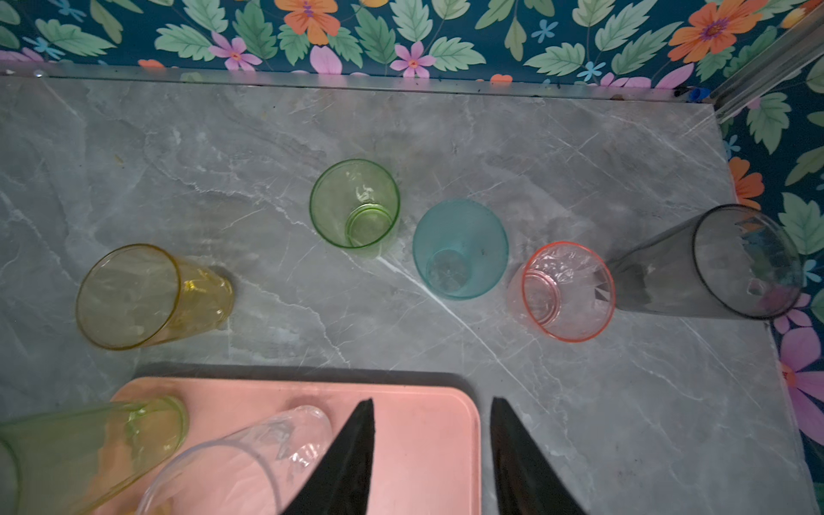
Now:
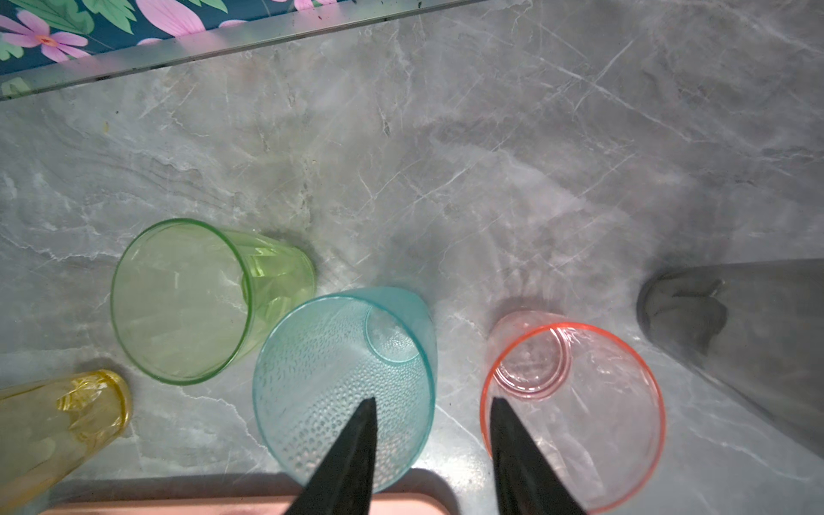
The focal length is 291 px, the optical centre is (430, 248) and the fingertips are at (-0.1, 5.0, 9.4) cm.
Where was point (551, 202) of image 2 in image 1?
[551, 210]
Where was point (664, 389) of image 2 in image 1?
[615, 332]
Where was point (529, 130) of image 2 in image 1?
[540, 168]
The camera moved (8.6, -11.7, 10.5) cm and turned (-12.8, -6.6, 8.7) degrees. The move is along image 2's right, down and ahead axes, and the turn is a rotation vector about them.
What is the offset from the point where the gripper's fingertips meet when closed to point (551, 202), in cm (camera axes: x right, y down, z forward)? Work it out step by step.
Same point in image 1: (551, 210)
Lens distortion: small
With the camera's turn undone = (551, 210) rotated by (12.8, 6.6, -8.7) degrees = (589, 113)
Disparity in y = 113 - 202 = -89 px
Pixels from centre = 113 - 248 = -135 px
Depth = (focal length * move down - pixels from centre * move ahead) / disparity = (291 * (-11.7) - (-135) * 10.5) / (-89) = (-3404.7 - (-1417.5)) / (-89) = -1987.2 / (-89) = 22.3 cm
Right of the camera: about 9.2 cm
Down from the camera: about -3.2 cm
Offset = (right, down, depth) - fingertips = (9.2, -3.2, 22.3) - (-0.1, 5.0, 9.4) = (9.3, -8.2, 12.9) cm
Would the fingertips close on that exact spot? no
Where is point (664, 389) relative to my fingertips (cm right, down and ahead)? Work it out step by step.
Same point in image 1: (615, 332)
Lens distortion: small
With the camera's turn undone = (615, 332) rotated by (12.8, 6.6, -8.7) degrees = (666, 236)
Disparity in y = 236 - 389 = -153 px
Pixels from centre = 236 - 248 = -12 px
Depth = (focal length * move down - pixels from centre * move ahead) / disparity = (291 * (-11.7) - (-12) * 10.5) / (-153) = (-3404.7 - (-126)) / (-153) = -3278.7 / (-153) = 21.4 cm
Right of the camera: about 17.2 cm
Down from the camera: about 9.8 cm
Offset = (right, down, depth) - fingertips = (17.2, 9.8, 21.4) - (-0.1, 5.0, 9.4) = (17.3, 4.8, 12.0) cm
Would the fingertips close on that exact spot? no
